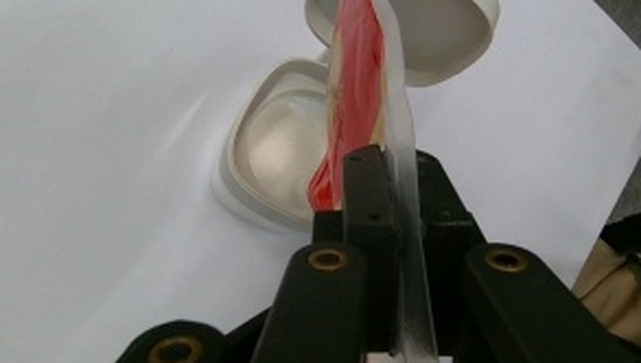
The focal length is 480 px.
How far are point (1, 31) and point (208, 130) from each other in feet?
0.43

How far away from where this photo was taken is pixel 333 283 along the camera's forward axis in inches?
2.74

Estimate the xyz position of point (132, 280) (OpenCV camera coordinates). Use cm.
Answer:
(-11.3, 6.0, 28.9)

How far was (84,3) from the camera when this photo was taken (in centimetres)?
30.0

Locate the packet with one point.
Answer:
(373, 60)

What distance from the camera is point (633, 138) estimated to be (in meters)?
0.41

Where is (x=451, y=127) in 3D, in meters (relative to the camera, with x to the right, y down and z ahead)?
(0.102, -0.041, 0.363)

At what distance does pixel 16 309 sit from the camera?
271 mm

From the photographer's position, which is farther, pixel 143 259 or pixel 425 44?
pixel 143 259

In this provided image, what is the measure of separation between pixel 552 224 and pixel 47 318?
1.192 feet

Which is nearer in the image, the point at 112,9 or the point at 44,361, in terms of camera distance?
the point at 44,361

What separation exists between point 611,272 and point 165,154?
0.41 meters

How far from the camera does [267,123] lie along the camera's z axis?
0.829 ft

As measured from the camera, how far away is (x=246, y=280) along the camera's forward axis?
1.010 feet

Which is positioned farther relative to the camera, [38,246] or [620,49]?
[620,49]

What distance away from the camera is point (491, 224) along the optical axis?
0.36 meters

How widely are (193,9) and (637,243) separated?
1.745 ft

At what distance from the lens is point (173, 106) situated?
1.011 ft
